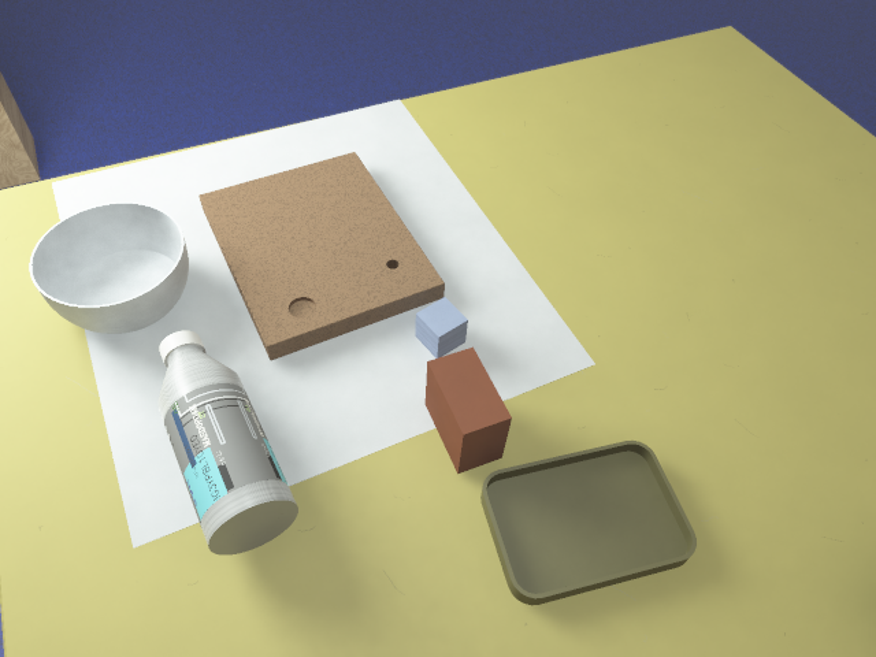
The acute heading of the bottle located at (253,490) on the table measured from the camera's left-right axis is 61 degrees.
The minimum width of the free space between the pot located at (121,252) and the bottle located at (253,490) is 4.1 cm.
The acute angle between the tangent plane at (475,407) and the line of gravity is 90 degrees.
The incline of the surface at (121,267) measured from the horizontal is 0 degrees.
